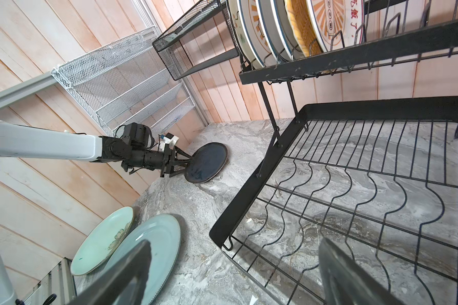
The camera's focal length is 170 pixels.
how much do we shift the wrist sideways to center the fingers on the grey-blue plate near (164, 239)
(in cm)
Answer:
Estimate: 17.0 cm to the left.
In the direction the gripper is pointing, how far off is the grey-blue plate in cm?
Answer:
The grey-blue plate is 23.2 cm ahead.
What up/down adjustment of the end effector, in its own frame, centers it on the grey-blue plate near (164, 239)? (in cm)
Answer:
You'd move 29.4 cm down.
